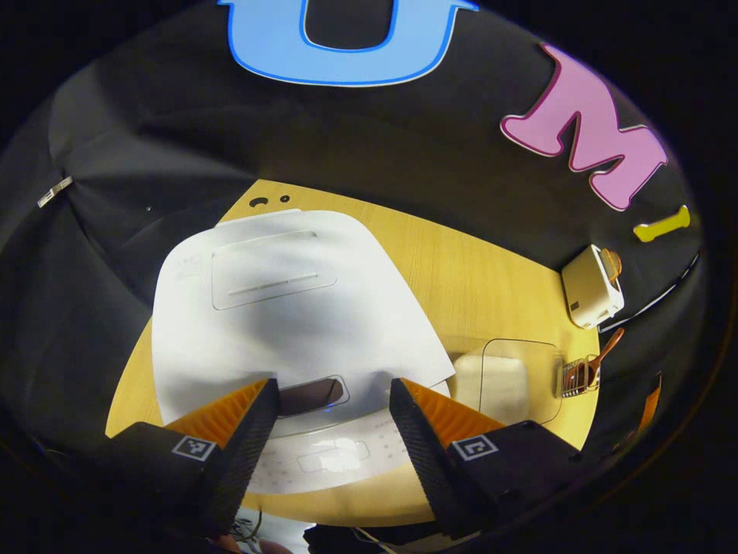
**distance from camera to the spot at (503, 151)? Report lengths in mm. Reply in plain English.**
Roughly 318 mm from the viewpoint.

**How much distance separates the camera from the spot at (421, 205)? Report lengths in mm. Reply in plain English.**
The camera is 532 mm from the spot at (421, 205).

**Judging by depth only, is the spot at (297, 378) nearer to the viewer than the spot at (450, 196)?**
Yes

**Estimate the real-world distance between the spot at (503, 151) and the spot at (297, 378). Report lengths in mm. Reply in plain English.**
Around 459 mm.

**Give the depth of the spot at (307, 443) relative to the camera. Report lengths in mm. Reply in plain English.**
131 mm.

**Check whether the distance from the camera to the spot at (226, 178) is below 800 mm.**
Yes

